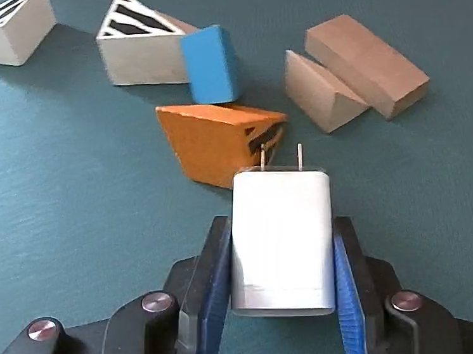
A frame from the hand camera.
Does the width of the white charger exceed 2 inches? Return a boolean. False
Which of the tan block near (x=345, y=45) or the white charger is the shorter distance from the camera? The white charger
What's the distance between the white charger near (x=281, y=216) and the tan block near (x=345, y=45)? 4.0 inches
